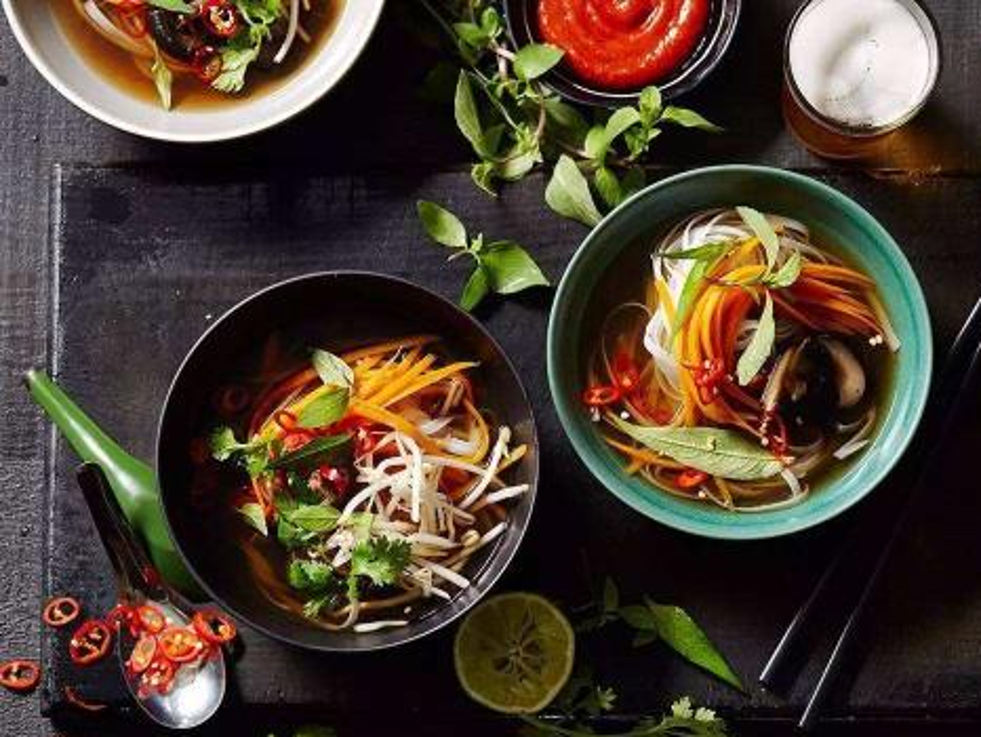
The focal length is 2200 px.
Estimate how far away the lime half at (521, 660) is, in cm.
89.5
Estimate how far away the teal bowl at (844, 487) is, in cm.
86.3
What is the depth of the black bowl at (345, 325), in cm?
87.2
